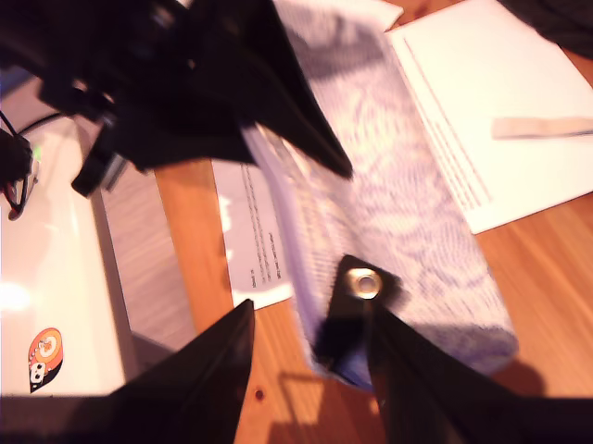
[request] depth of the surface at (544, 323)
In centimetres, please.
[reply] Its depth is about 25.2 cm.
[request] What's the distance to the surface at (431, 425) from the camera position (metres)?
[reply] That's 0.081 m.
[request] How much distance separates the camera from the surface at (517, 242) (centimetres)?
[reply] Its depth is about 27.7 cm.
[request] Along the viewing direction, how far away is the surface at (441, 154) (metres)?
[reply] Roughly 0.322 m from the viewpoint.
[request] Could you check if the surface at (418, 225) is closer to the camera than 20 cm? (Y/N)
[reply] Y
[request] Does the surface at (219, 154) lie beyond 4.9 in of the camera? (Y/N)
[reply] Y
